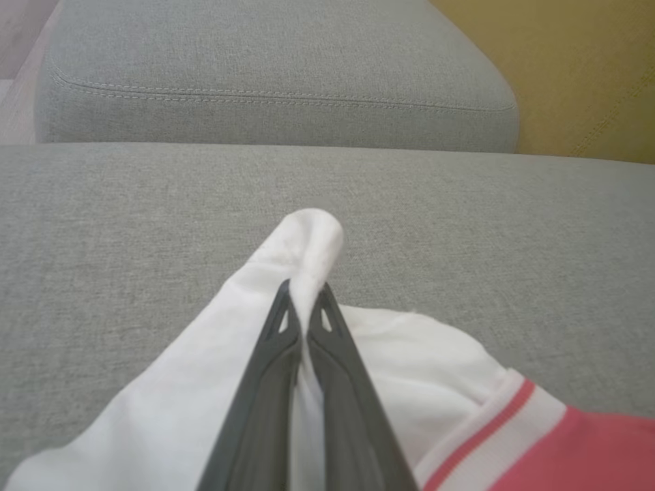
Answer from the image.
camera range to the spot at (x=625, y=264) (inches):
7.5
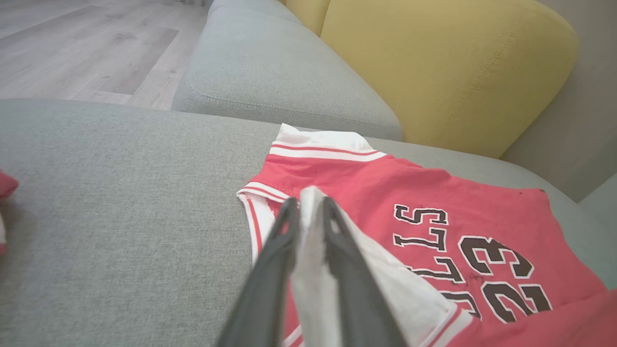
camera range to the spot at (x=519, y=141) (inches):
26.5
